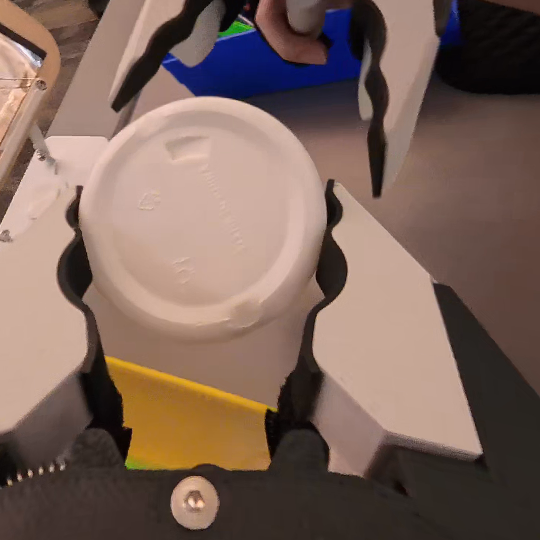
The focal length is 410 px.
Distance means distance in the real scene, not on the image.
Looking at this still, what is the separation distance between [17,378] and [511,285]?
35.0 centimetres

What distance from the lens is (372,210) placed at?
389 millimetres

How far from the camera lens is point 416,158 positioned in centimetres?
38.9

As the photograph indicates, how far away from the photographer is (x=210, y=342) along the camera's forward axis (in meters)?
0.114

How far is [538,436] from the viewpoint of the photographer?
7.1 cm

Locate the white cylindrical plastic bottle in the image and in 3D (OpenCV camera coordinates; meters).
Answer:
(198, 220), at (-0.021, -0.015, 0.110)

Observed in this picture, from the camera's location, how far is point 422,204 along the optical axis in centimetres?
37.6

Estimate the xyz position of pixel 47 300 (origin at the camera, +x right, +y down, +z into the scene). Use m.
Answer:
(-0.047, 0.006, 0.080)

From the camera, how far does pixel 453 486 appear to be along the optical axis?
2.52 inches

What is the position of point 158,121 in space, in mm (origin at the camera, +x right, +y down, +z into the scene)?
(-33, -43, 109)

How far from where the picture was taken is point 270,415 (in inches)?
11.26

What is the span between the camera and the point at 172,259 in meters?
0.110
